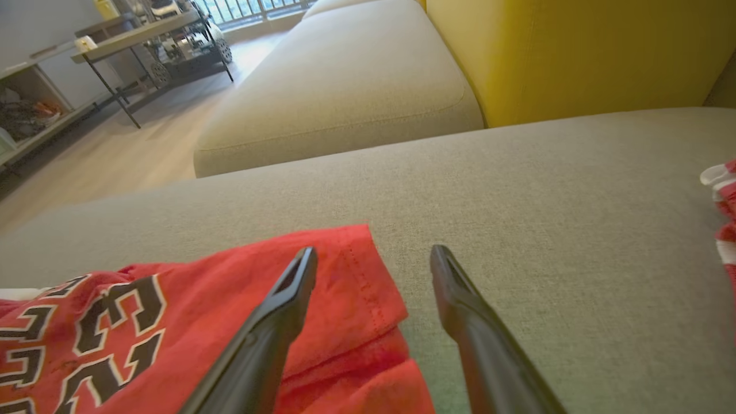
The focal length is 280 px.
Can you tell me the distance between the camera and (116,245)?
285 mm

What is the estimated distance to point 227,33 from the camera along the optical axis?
9.057 ft

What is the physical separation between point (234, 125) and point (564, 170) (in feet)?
1.735

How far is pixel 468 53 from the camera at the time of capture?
1.670 feet

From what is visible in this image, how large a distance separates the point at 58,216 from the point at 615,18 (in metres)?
0.726

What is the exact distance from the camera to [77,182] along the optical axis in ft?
4.240

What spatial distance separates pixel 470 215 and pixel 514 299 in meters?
0.072

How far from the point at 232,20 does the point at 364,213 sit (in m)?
3.372

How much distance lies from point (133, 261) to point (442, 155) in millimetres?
312

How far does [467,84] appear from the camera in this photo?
47.3 cm

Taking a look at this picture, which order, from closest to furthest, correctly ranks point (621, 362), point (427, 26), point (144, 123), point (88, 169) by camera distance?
point (621, 362), point (427, 26), point (88, 169), point (144, 123)

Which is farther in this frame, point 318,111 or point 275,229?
point 318,111

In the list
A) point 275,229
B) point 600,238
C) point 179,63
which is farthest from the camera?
point 179,63

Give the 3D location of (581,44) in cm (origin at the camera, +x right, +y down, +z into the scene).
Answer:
(23.7, -17.8, 30.8)

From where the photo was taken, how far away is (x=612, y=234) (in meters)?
0.186

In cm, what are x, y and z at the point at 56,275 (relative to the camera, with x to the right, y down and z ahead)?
(-31.2, 7.1, 26.9)

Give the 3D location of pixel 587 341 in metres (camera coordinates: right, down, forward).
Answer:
(0.114, 0.071, 0.143)

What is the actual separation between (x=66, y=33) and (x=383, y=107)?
107.84 inches

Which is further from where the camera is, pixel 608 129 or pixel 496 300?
pixel 608 129

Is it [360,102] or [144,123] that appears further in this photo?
[144,123]

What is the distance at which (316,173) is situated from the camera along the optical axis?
0.308 metres

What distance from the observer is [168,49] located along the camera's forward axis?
2.091 m

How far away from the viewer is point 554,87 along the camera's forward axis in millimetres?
349
